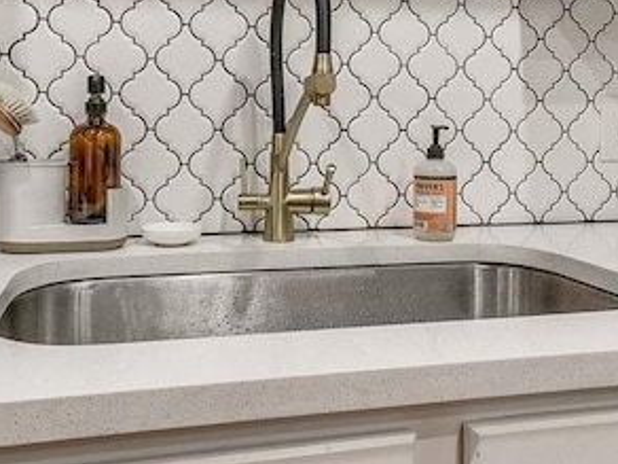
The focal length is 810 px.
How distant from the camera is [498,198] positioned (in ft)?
4.87

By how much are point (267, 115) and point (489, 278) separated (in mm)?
452

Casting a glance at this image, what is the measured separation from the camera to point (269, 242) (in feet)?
4.21

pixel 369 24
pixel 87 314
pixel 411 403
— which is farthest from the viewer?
pixel 369 24

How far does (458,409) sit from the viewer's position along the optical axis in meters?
0.75

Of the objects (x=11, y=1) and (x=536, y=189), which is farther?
(x=536, y=189)

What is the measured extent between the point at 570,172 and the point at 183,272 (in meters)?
0.77

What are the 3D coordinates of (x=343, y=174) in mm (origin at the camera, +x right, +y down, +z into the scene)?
(61, -101, 1401)

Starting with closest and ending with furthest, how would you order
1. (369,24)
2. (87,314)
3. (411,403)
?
(411,403)
(87,314)
(369,24)

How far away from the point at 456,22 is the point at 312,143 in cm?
35

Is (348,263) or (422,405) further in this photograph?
(348,263)

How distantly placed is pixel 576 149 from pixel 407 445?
95 cm

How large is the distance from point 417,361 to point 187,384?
0.20 m

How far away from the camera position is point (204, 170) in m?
1.33

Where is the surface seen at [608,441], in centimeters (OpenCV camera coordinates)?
(28, 19, 78)

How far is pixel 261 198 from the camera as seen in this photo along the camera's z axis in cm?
129

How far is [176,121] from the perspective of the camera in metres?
1.31

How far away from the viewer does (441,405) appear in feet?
2.46

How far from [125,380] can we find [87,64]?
2.40 ft

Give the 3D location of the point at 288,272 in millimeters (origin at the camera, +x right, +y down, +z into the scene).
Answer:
(-30, 58, 1253)

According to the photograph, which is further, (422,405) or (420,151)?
(420,151)

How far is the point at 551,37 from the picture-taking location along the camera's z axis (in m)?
1.47

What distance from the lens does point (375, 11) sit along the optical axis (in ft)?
4.51
